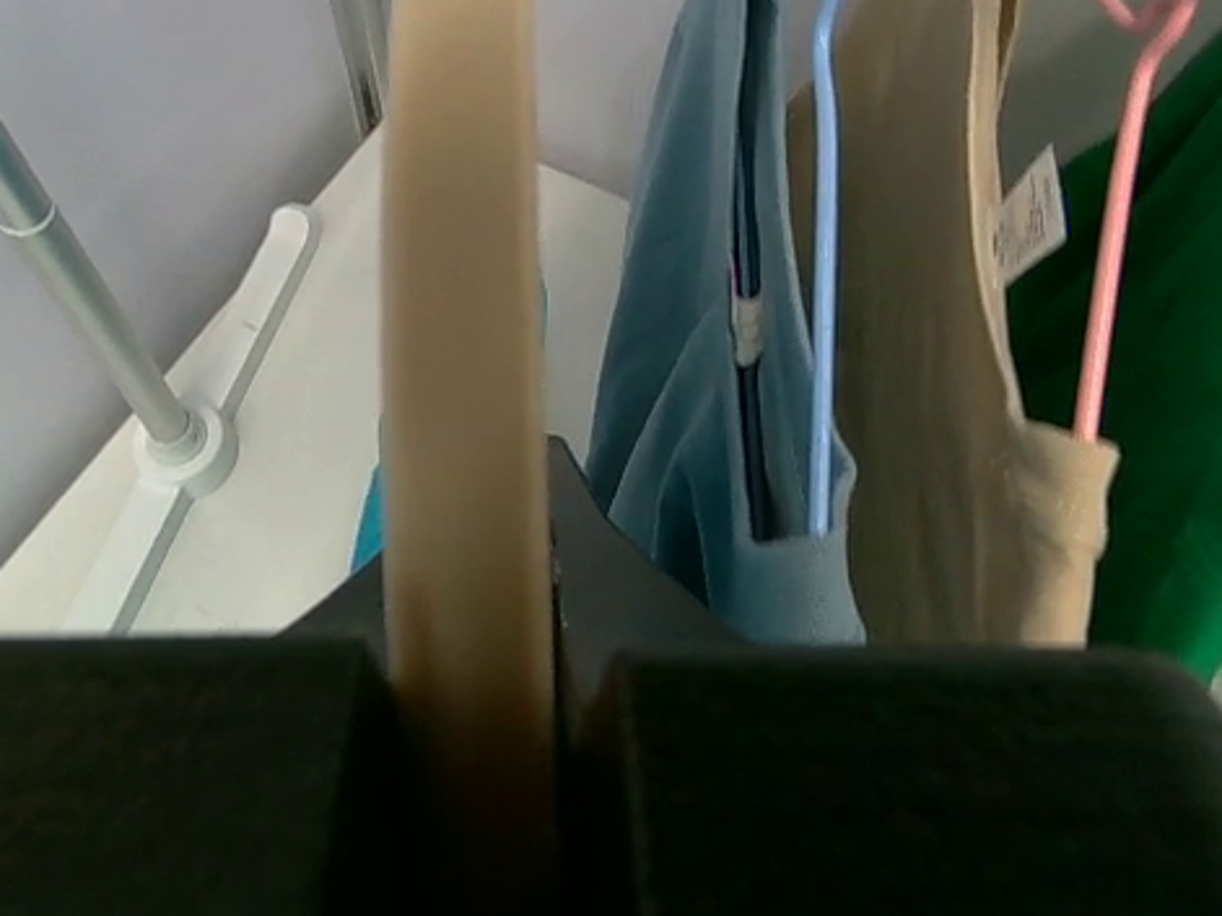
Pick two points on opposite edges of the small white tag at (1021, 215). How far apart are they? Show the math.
Actual size ≈ 2.0 cm
Edges: (993, 220), (1062, 209)
Size in the image = √((1062 - 993)² + (220 - 209)²) = 70 px
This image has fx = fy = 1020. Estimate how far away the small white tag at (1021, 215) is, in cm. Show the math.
Distance from the camera = focal length · actual size / size in the image = 1020 · 2.0 / 70 = 29.1 cm
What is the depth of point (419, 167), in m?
0.066
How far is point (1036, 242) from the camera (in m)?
0.278
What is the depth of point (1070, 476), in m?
0.218
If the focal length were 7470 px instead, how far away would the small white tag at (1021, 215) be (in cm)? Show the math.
Distance from the camera = focal length · actual size / size in the image = 7470 · 2.0 / 70 = 213.4 cm
